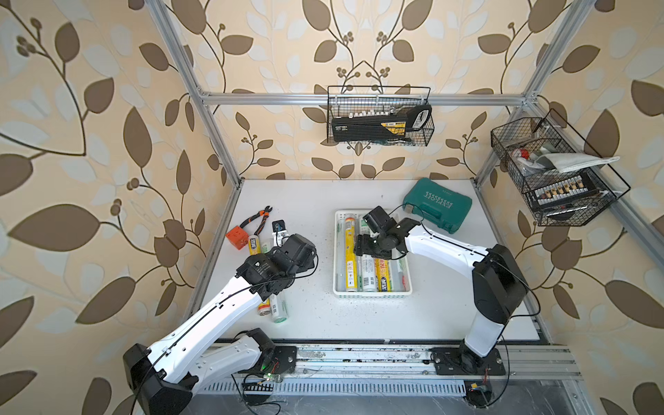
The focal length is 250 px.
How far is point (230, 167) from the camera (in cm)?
118.6
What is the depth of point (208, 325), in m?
0.43
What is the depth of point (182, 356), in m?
0.40
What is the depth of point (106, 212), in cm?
60.2
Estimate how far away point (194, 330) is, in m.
0.43
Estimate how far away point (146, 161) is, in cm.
71.8
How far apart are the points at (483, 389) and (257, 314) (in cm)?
70.7
